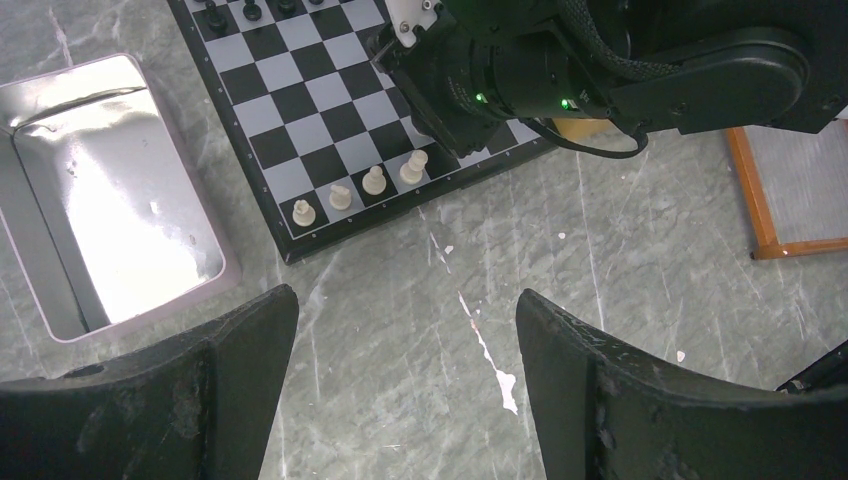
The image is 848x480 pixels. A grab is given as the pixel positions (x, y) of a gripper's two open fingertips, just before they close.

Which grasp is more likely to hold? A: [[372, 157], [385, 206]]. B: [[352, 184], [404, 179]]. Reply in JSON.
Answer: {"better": "A", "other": "blocked"}

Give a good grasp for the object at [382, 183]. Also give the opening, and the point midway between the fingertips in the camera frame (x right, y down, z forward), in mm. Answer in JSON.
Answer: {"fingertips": [[353, 156], [400, 206]], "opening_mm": 59, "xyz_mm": [-39, -52, 367]}

